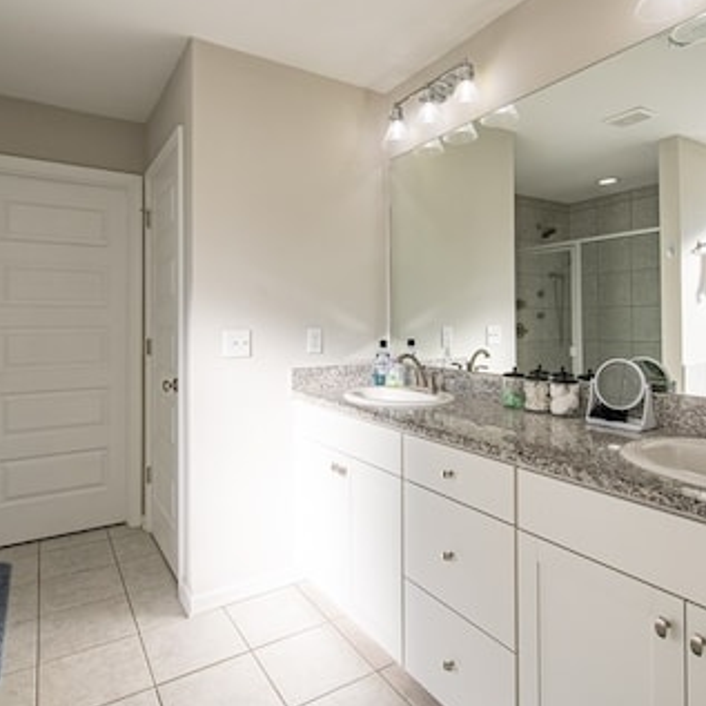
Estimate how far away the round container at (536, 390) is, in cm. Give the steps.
Edge pixels: (537, 367), (537, 412)
Actual size ≈ 16.6 cm
Size in pixels = 412 - 367 = 45 px
Focal length ≈ 490 px
Distance = focal length × actual size / size in pixels = 490 × 16.6 / 45 = 180.8 cm
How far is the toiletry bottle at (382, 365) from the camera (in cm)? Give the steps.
Edge pixels: (385, 339), (379, 386)
Actual size ≈ 23.4 cm
Size in pixels = √((385 - 379)² + (386 - 339)²) = 47 px
Distance = focal length × actual size / size in pixels = 490 × 23.4 / 47 = 244.0 cm
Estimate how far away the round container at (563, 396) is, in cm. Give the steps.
Edge pixels: (564, 370), (564, 417)
Actual size ≈ 16.4 cm
Size in pixels = 417 - 370 = 47 px
Distance = focal length × actual size / size in pixels = 490 × 16.4 / 47 = 171.0 cm
